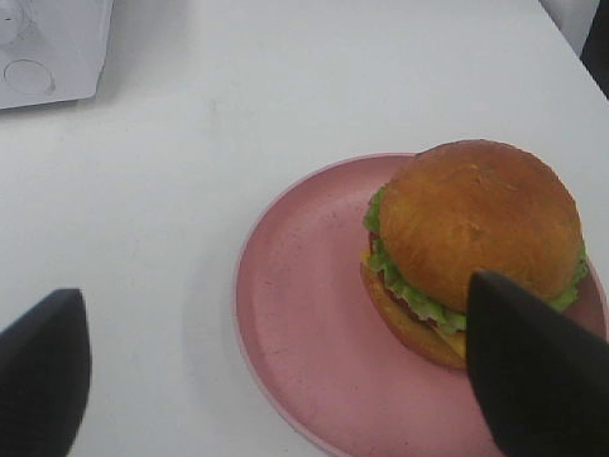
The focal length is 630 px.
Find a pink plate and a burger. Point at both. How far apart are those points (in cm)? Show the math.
Pink plate: at (307, 333), depth ≈ 37.8 cm
Burger: at (475, 248), depth ≈ 31.1 cm
Offset across the image ≈ 9.9 cm
Depth offset = 37.8 − 31.1 = 6.7 cm
Total distance = √(offset across the image² + depth offset²) = √(9.9² + 6.7²) = 12.0 cm
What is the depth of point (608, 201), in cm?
43.6
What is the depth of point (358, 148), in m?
0.487
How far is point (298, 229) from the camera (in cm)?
42.6
